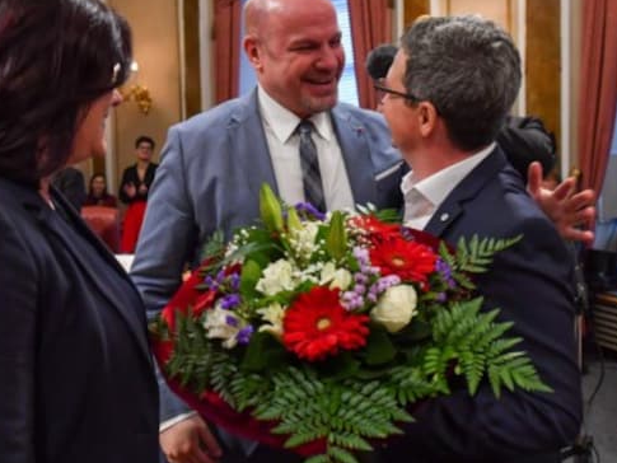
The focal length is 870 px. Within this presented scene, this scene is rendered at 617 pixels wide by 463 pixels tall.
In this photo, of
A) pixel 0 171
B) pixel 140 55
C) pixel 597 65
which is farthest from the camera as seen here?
pixel 140 55

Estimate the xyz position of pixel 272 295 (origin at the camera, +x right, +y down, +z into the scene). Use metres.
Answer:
(-0.05, 0.09, 1.18)

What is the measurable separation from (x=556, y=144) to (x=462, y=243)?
5599 mm

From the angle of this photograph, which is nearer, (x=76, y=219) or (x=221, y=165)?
(x=76, y=219)

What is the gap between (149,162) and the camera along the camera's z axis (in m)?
8.65

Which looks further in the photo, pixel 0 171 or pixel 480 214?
pixel 480 214

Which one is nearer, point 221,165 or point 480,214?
point 480,214

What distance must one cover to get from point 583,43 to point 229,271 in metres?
5.81

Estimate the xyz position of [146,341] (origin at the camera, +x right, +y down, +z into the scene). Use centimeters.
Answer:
(-22, 15, 116)

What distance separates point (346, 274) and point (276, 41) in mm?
811

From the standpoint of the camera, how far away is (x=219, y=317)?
1209mm

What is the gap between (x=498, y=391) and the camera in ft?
3.89

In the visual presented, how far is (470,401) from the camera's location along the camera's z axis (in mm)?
1247

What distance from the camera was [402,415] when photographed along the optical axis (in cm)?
113

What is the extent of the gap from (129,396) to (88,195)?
26.7 ft

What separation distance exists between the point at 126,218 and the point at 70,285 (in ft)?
24.0

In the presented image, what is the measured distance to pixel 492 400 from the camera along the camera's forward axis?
1.25 meters

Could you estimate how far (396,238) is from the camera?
1271mm

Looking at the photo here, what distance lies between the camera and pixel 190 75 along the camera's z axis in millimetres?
8623

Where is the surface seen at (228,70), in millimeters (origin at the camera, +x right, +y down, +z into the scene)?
(-772, -1552, 8347)

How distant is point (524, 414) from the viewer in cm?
125

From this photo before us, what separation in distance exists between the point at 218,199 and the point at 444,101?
0.59 metres

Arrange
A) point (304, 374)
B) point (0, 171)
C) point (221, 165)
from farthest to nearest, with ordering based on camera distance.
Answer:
1. point (221, 165)
2. point (304, 374)
3. point (0, 171)
